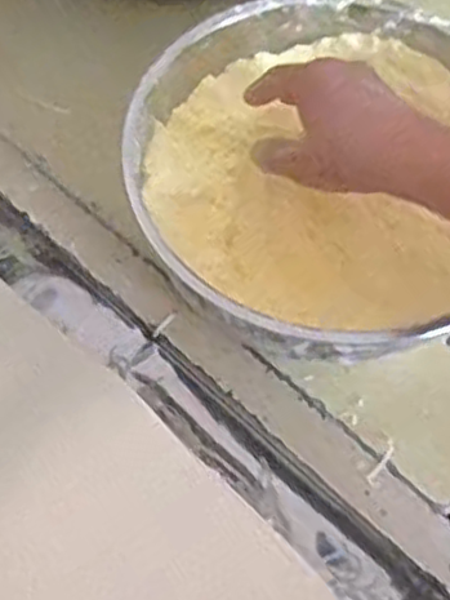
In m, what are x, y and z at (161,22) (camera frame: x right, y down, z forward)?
(-0.049, -0.211, 0.649)

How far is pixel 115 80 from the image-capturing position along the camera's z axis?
0.635m

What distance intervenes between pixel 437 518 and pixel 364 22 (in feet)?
1.052

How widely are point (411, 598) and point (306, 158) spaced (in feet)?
0.892

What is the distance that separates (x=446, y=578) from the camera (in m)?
0.481

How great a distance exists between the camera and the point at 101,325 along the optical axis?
608 millimetres

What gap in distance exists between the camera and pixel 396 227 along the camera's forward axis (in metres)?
0.551

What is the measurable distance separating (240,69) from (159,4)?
11.1cm

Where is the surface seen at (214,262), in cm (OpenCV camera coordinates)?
(-0.7, -2.4, 54.7)

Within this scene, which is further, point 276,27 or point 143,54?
point 143,54

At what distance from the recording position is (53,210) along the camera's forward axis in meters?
0.578

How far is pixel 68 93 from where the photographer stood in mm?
632

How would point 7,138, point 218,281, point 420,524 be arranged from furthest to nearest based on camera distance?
point 7,138, point 218,281, point 420,524

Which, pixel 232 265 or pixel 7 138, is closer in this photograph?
pixel 232 265

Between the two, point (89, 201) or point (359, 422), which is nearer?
point (359, 422)

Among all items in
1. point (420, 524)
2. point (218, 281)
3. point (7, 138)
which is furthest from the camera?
point (7, 138)

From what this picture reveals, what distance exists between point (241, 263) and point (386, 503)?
17.3 cm

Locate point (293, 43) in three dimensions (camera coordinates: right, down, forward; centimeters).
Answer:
(4.6, -17.6, 59.0)

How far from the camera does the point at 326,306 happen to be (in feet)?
1.744

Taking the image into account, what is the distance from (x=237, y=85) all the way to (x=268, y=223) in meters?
0.102

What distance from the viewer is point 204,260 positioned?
1.787 feet

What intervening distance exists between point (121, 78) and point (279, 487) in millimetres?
321

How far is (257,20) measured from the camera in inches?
22.61
